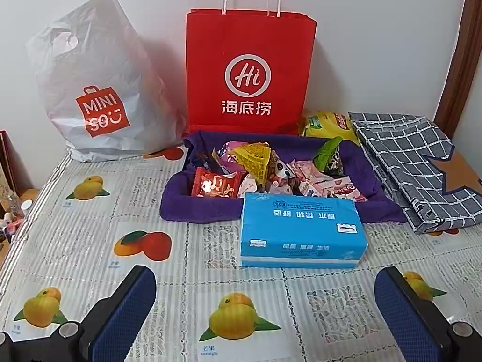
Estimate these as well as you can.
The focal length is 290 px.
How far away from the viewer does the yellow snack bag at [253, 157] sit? about 42.7cm
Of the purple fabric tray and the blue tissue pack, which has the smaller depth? the blue tissue pack
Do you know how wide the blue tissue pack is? about 9.2cm
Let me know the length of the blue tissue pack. about 15.2cm
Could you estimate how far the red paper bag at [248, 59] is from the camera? about 47.9cm
